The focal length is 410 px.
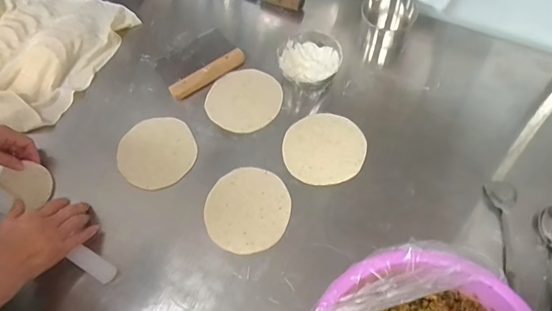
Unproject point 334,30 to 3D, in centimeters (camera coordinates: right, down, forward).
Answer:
(12.5, -26.8, 88.4)

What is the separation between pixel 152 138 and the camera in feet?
2.28

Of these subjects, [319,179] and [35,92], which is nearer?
[319,179]

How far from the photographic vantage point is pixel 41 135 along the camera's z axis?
2.408 ft

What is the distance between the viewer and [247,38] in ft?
3.39

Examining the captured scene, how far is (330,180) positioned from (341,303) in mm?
230

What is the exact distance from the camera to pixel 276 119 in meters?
0.71

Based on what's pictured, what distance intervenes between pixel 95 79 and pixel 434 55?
679 mm

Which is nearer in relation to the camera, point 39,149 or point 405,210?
point 405,210

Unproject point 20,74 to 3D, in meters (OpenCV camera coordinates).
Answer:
(-0.477, -0.151, 0.769)

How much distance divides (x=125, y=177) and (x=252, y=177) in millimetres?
204

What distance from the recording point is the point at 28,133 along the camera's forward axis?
2.368 feet

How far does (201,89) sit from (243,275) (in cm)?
34.1

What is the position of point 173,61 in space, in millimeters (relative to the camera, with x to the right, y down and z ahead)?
(-193, -177, 779)

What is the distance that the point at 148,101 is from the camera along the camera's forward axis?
749 millimetres

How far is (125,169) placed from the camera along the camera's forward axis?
67.1 cm

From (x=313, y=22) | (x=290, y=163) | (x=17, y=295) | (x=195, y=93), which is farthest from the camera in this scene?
(x=313, y=22)

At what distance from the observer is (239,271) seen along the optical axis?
23.36 inches

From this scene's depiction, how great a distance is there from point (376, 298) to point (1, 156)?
1.958ft

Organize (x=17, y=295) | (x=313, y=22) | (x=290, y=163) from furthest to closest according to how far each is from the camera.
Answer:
(x=313, y=22), (x=290, y=163), (x=17, y=295)

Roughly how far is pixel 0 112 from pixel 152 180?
1.082 ft

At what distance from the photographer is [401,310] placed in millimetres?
509
